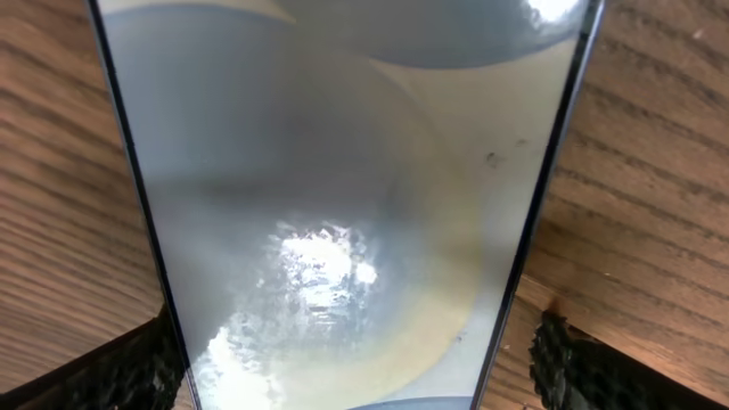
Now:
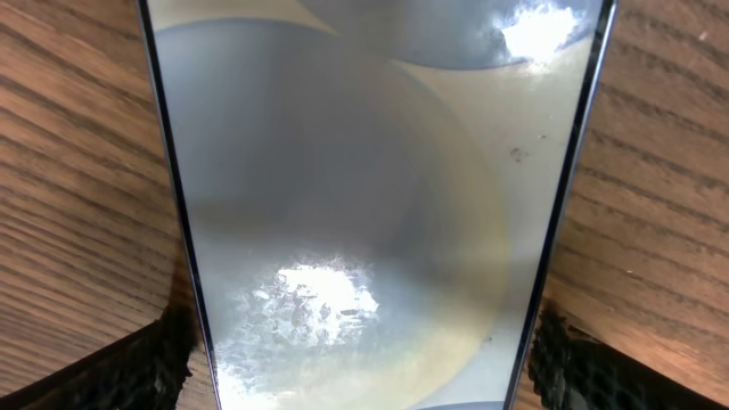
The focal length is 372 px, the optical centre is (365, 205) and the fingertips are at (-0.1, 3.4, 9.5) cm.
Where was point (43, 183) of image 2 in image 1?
[3, 174]
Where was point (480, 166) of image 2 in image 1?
[455, 168]
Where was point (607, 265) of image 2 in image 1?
[585, 268]
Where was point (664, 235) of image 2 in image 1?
[644, 239]
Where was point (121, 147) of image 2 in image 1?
[81, 138]
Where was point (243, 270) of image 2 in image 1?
[211, 264]
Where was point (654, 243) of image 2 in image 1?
[634, 247]
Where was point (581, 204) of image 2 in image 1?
[560, 207]
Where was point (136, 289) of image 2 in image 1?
[108, 280]
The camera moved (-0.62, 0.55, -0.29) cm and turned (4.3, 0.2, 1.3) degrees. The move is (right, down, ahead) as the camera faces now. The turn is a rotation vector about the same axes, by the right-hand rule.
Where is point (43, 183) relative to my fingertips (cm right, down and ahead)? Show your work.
Same point in image 1: (3, 174)
Lens distortion: small
Without the rotation = (3, 174) rotated by (-4.3, -0.2, -1.3) degrees = (1, 210)
Parallax in x = 1 − 43 = -42 px
Pixels from centre = 1 − 365 = -364 px
Depth = (focal length × move right − pixels from centre × move ahead) / parallax = (372 × (-0.62) − (-364) × (-0.29)) / (-42) = (-230.64 − 105.56) / (-42) = -336.2 / (-42) = 8.0 cm
Right of the camera = (x − centre x) × depth / focal length = (43 − 365) × 8.0 / 372 = -6.9 cm
Down from the camera = (y − centre y) × depth / focal length = (183 − 205) × 8.0 / 372 = -0.5 cm
Offset = (right, down, depth) − fingertips = (-6.9, -0.5, 8.0) − (-0.1, 3.4, 9.5) = (-6.8, -3.9, -1.5) cm
Would closing now pinch that exact spot? no
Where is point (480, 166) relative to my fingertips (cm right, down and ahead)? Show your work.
Same point in image 1: (455, 168)
Lens distortion: small
Without the rotation = (455, 168) rotated by (-4.3, -0.2, -1.3) degrees = (453, 194)
Parallax in y = 194 − 166 = 28 px
Pixels from centre = 194 − 205 = -11 px
Depth = (focal length × move down − pixels from centre × move ahead) / parallax = (372 × 0.55 − (-11) × (-0.29)) / 28 = (204.6 − 3.19) / 28 = 201.41 / 28 = 7.2 cm
Right of the camera = (x − centre x) × depth / focal length = (480 − 365) × 7.2 / 372 = 2.2 cm
Down from the camera = (y − centre y) × depth / focal length = (166 − 205) × 7.2 / 372 = -0.8 cm
Offset = (right, down, depth) − fingertips = (2.2, -0.8, 7.2) − (-0.1, 3.4, 9.5) = (2.3, -4.2, -2.3) cm
Would closing now pinch that exact spot? no
